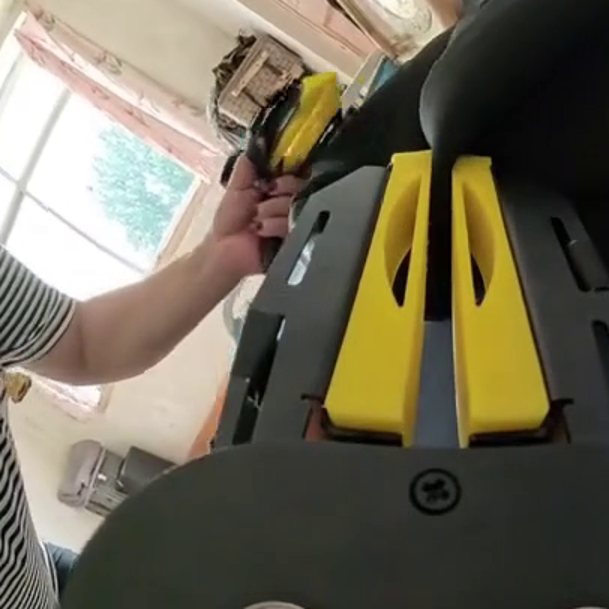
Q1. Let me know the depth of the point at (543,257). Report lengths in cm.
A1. Estimated at 7.6 cm.

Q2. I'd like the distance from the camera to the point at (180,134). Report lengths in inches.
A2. That's 113.2 in.

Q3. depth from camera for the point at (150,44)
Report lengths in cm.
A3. 260.2 cm, roughly.

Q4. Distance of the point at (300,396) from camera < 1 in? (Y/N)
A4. N

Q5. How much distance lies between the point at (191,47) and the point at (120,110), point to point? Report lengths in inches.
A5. About 27.4 in, straight-line.

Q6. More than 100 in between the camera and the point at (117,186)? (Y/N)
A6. Y

